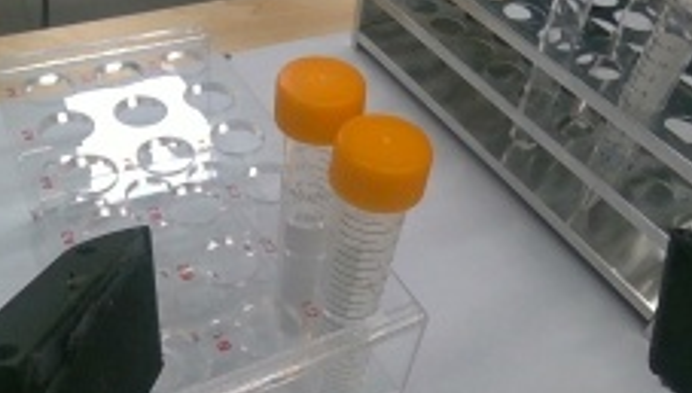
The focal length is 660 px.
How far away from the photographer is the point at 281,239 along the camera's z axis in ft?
0.591

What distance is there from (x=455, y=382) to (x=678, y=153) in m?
0.113

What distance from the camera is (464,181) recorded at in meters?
0.328

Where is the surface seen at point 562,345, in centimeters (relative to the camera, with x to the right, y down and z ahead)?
(8.5, 5.9, 25.8)

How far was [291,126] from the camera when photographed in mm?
153

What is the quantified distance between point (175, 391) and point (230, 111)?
4.32 inches

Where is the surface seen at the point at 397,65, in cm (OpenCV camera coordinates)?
(2.9, -7.2, 37.5)

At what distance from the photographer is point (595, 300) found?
27.8cm

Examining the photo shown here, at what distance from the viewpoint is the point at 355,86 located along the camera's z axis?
0.502 ft

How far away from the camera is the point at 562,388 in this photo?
24.2cm

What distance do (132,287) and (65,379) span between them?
0.063ft

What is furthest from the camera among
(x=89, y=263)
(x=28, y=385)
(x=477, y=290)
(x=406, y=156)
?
(x=477, y=290)

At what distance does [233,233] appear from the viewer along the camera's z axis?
0.186m

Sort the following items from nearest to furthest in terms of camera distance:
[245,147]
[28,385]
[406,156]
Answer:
[28,385] < [406,156] < [245,147]

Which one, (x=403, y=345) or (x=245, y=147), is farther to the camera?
(x=245, y=147)

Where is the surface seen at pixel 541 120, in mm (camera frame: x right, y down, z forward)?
(85, -33, 294)

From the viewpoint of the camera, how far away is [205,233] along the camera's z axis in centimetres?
18.5

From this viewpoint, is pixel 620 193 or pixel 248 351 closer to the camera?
pixel 248 351

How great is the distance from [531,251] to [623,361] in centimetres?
6.3

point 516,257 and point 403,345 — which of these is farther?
point 516,257

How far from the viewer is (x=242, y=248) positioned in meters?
0.182

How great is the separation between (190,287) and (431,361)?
0.363ft

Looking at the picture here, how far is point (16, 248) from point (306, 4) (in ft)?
0.965
